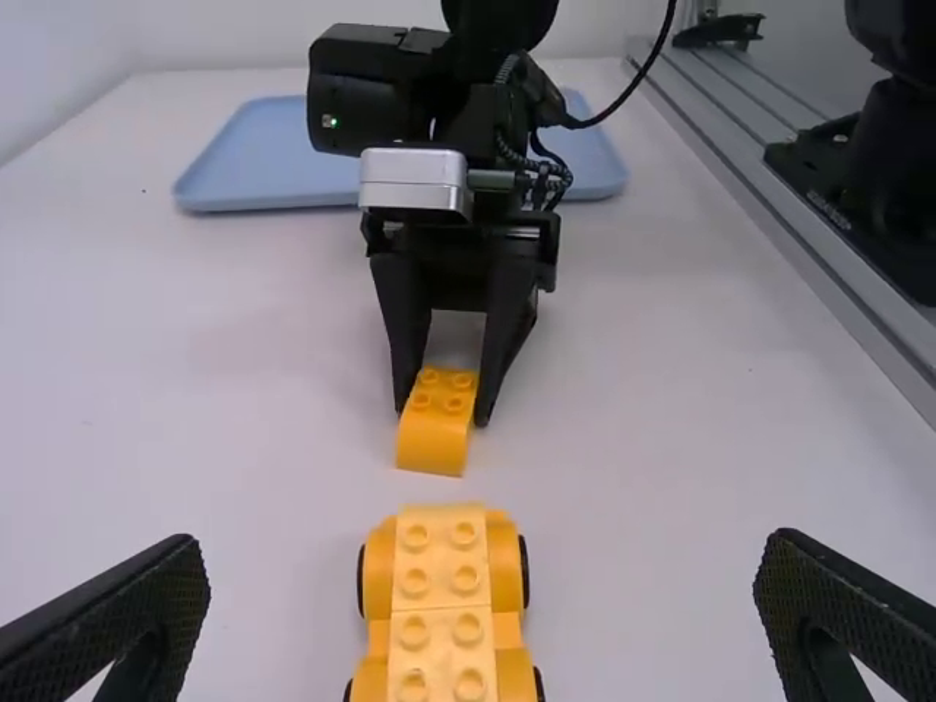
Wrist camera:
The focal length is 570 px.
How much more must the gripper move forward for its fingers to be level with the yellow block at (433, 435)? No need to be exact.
15cm

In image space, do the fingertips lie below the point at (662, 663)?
no

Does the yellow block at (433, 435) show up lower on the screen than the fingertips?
no

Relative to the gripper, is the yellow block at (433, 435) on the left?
yes

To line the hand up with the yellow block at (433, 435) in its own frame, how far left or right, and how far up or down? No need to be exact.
left by 2cm, down by 7cm

